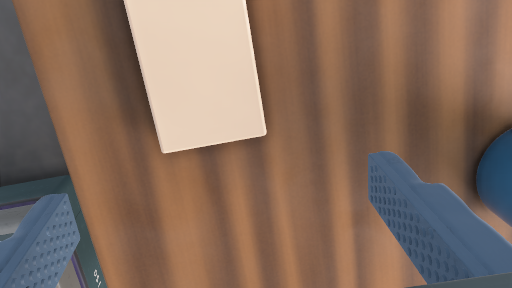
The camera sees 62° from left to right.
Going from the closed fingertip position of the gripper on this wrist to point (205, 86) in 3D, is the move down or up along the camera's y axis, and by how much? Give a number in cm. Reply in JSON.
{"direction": "up", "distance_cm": 5.0}

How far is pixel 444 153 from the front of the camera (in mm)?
284

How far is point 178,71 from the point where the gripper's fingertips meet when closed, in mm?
90

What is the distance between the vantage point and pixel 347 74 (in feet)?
0.859

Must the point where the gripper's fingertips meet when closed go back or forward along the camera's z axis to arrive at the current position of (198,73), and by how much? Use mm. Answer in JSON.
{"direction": "forward", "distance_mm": 64}

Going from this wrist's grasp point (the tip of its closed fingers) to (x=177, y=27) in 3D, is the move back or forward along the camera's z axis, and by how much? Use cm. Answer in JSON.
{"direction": "forward", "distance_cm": 5.6}

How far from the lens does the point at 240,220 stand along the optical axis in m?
0.288

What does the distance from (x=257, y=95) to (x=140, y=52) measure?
0.065 metres

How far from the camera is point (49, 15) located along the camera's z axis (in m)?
0.237

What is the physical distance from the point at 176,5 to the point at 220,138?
73 mm

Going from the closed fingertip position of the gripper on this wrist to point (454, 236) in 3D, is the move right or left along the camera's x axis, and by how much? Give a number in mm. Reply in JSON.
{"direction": "right", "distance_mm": 63}

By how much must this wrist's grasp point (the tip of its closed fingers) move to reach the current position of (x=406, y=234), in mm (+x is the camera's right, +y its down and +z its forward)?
(59, 8, -30)

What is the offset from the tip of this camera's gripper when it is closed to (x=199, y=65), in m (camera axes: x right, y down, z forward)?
(-0.017, -0.061, 0.063)

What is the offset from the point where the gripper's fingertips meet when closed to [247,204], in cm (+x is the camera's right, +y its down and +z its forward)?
(0.7, 2.1, 12.3)

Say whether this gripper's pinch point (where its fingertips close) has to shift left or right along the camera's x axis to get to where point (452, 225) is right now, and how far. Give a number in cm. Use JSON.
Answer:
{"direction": "right", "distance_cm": 6.3}

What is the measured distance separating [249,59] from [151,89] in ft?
0.178

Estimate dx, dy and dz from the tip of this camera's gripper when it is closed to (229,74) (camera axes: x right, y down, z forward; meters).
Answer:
(-0.002, -0.056, 0.066)

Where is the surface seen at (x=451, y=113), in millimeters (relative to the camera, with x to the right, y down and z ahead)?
(125, -20, 275)

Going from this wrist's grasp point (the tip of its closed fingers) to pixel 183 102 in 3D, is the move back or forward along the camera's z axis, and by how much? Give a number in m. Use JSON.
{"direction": "forward", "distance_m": 0.069}

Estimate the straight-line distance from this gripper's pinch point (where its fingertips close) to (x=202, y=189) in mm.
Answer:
119
